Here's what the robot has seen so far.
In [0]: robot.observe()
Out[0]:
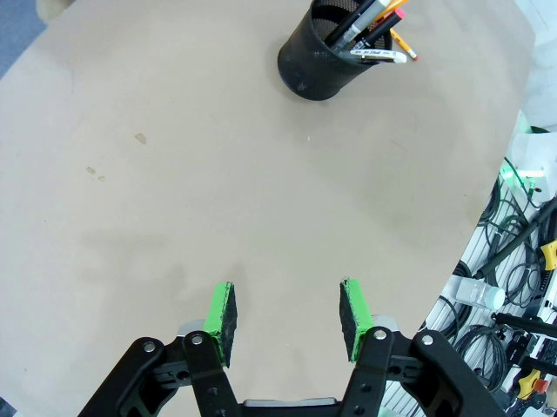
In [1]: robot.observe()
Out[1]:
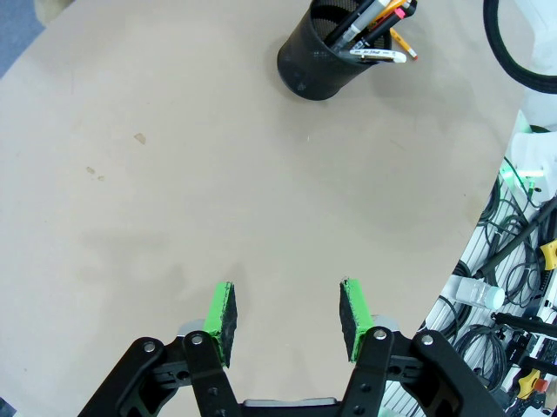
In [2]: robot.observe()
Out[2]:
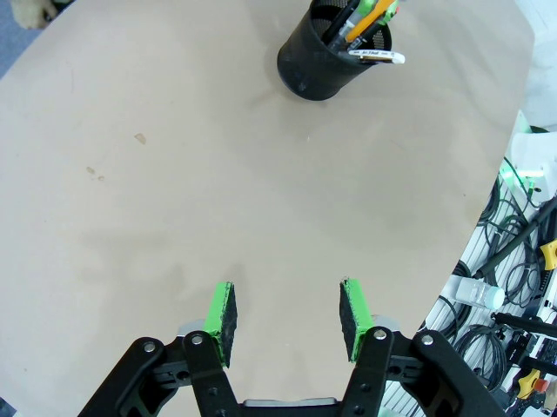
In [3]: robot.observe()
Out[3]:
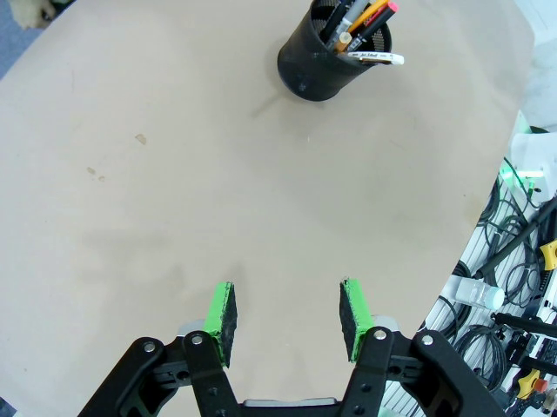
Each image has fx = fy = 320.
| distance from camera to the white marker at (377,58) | 226 millimetres |
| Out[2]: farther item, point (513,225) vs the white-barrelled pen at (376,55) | point (513,225) |
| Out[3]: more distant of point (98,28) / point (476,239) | point (476,239) |
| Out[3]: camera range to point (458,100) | 394 millimetres |
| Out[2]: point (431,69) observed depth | 377 millimetres |
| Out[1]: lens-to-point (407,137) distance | 363 millimetres |
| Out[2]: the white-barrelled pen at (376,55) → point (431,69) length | 217 millimetres |
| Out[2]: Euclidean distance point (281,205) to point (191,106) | 135 millimetres |
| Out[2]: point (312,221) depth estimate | 328 millimetres |
